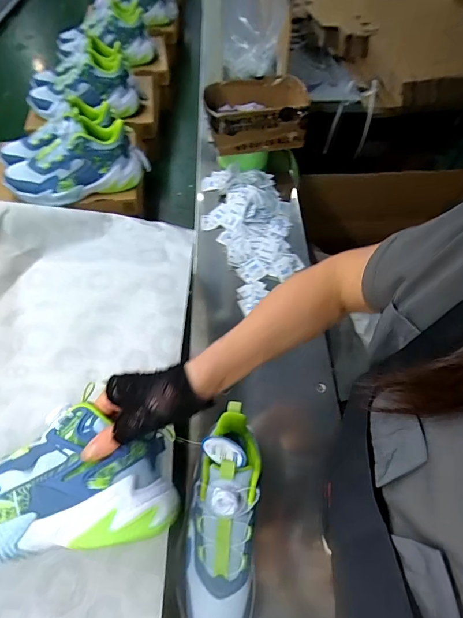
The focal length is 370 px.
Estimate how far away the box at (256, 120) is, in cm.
91.0
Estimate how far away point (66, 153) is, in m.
0.65
